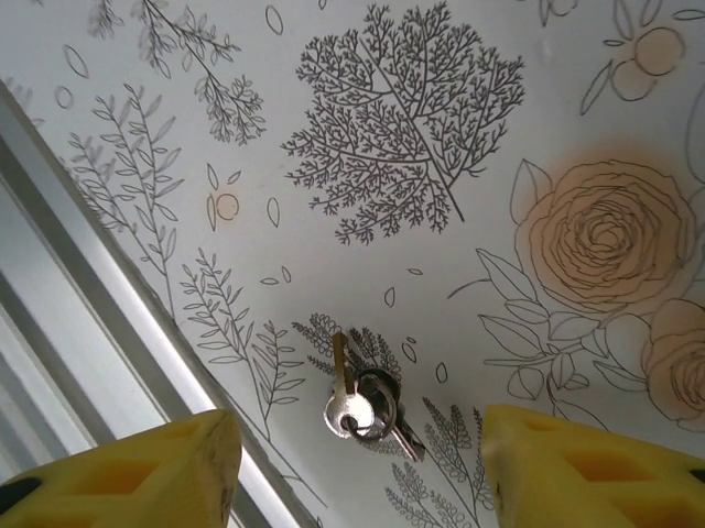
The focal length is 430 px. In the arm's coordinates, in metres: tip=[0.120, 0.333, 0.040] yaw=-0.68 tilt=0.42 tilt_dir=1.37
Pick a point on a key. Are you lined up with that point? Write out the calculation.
Key: pixel (348, 413)
Spot straight below the gripper: (376, 390)
Gap right in the image ≈ -0.008 m
Gap up in the image ≈ -0.006 m
Image right, in the arm's axes = (cos(yaw), sin(yaw)) = (cos(-0.68), sin(-0.68)) = (0.778, -0.629)
Image up, in the arm's axes = (-sin(yaw), cos(yaw)) = (0.629, 0.778)
Move = gap right * image right + gap up * image up = -0.008 * (0.778, -0.629) + (-0.006) * (0.629, 0.778) = (-0.010, 0.000) m
Goal = tip + move = (0.120, 0.333) + (-0.010, 0.000) = (0.110, 0.333) m
Distance to move = sqrt((-0.010)^2 + 0.000^2) = 0.010 m
Lined up (within 0.02 m)? 0.010 < 0.02, so yes
